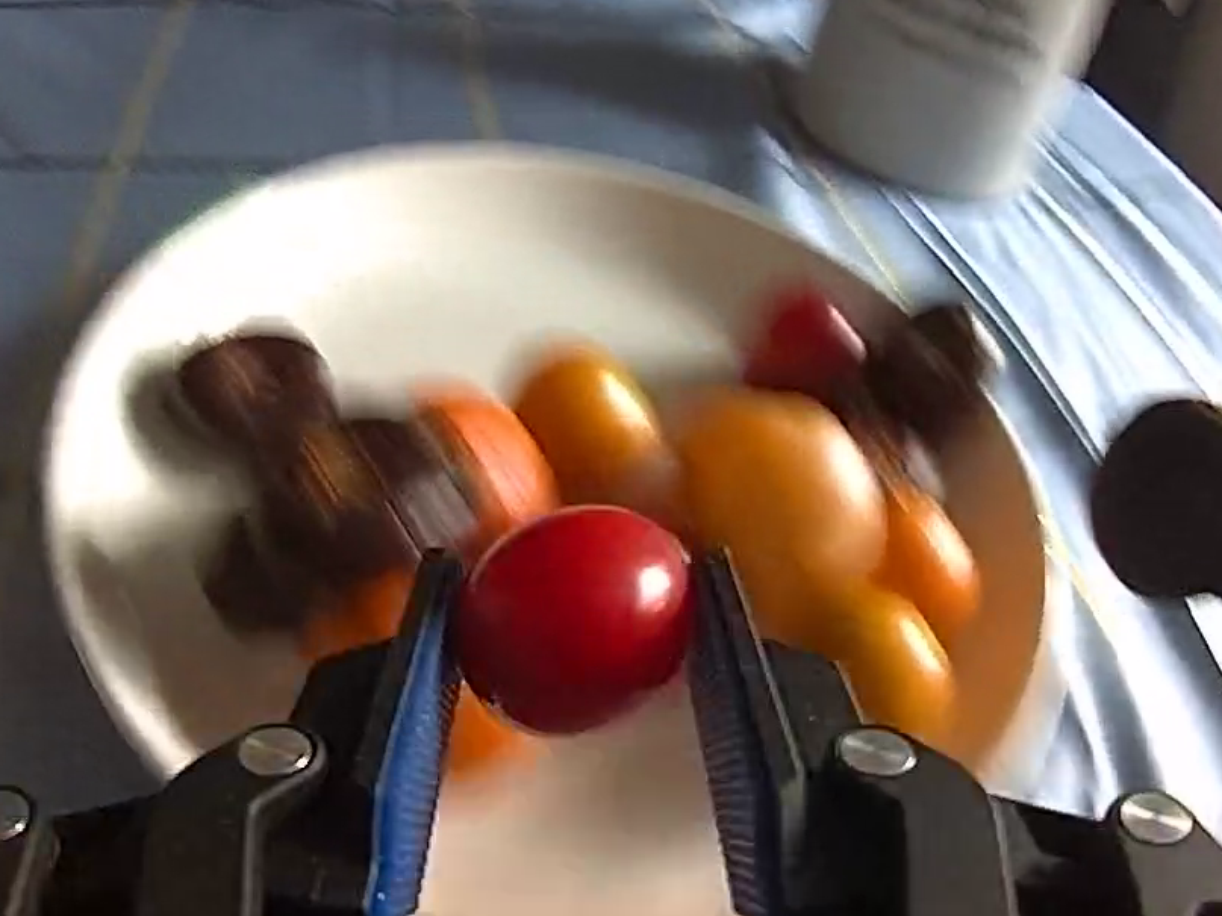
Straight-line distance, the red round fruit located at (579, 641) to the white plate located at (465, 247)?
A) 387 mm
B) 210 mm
B) 210 mm
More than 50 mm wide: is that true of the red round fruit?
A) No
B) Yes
A) No
